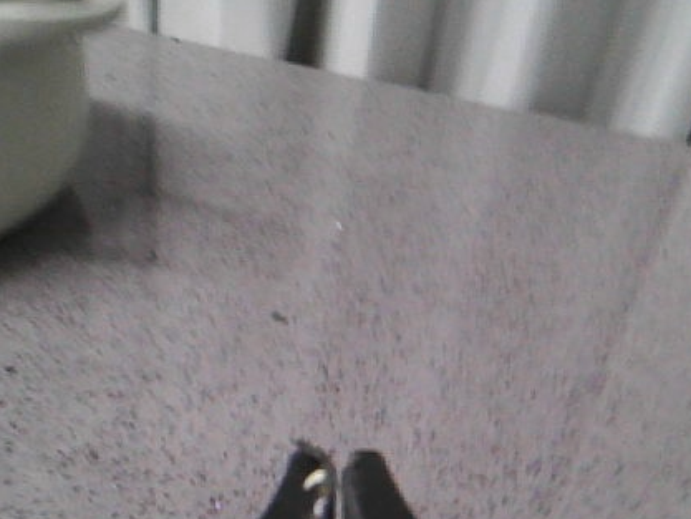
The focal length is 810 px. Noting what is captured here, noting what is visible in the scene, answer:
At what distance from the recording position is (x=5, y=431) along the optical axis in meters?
0.283

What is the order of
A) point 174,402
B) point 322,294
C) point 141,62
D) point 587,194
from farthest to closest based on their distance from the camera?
point 141,62
point 587,194
point 322,294
point 174,402

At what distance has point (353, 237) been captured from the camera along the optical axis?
1.424ft

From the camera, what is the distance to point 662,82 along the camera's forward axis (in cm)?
62.7

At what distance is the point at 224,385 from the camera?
0.317m

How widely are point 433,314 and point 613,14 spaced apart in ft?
1.188

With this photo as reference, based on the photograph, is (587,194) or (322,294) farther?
(587,194)

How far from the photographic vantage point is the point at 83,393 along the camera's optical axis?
304mm

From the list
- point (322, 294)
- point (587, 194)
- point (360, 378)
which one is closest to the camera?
point (360, 378)

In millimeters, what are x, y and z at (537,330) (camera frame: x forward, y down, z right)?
(382, 34, 91)

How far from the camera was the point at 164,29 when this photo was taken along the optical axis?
681 millimetres

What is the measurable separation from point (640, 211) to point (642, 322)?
0.134 meters

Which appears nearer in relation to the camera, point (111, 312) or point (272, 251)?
point (111, 312)

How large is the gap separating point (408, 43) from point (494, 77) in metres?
0.075

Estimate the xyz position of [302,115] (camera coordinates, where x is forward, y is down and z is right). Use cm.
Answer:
(57.4, -10.1, -3.0)

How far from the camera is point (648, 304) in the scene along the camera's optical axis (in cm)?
41.7

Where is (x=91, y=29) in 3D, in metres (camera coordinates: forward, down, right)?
(0.329, -0.092, -0.101)

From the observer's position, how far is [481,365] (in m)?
0.353

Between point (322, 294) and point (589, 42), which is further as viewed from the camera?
point (589, 42)

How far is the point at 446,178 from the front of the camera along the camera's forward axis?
516mm

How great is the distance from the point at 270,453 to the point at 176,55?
0.431m

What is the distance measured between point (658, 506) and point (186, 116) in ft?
1.245

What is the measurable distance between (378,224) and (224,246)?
0.091 m
